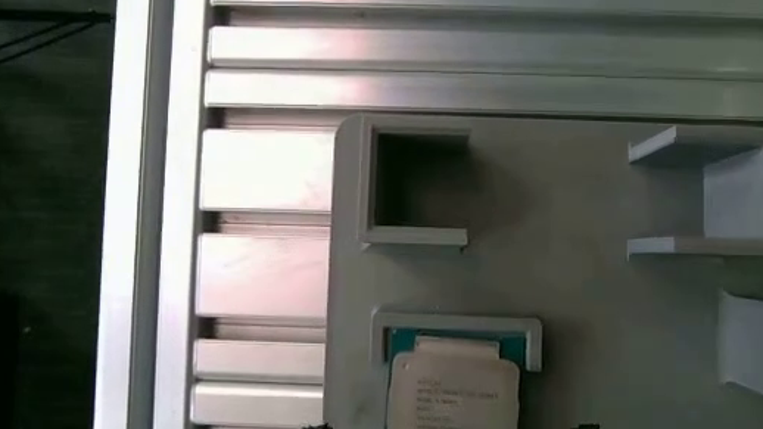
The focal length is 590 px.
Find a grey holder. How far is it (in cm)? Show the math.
Location: (738, 174)
Edge pixels: (705, 134), (705, 254)
Size in the image = 254 - 134 = 120 px
Physical size ≈ 3.6 cm
Distance = focal length × physical size / size in the image = 590 × 3.6 / 120 = 17.7 cm
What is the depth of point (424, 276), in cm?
21.1
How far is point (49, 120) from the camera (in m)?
1.086
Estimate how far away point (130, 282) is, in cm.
22.0
